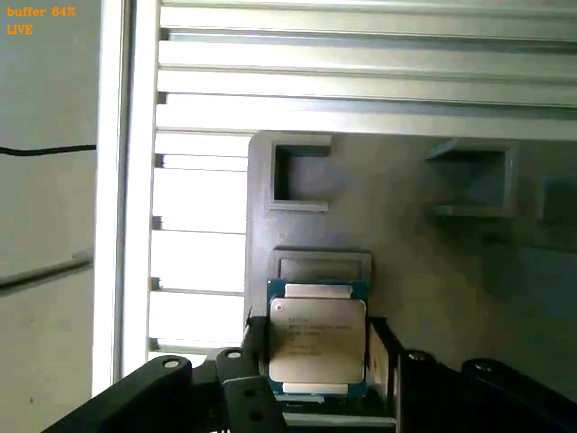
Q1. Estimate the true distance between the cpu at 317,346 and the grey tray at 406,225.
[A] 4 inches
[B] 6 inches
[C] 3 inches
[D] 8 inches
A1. [A]

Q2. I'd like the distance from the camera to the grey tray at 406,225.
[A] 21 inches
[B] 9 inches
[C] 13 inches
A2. [B]

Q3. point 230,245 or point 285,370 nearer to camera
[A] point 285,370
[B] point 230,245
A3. [A]

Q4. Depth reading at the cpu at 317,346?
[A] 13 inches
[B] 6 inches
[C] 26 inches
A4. [B]

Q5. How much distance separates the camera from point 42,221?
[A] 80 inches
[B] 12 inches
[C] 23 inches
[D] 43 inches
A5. [D]

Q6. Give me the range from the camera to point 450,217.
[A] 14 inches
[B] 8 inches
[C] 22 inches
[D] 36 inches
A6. [B]

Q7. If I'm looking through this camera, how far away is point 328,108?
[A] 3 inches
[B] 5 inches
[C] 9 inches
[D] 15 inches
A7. [C]

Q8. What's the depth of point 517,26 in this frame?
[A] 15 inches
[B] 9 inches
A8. [B]

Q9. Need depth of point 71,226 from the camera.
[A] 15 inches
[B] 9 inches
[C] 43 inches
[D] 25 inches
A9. [C]

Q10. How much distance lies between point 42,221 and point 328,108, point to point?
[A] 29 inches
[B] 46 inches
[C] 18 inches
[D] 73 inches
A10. [B]

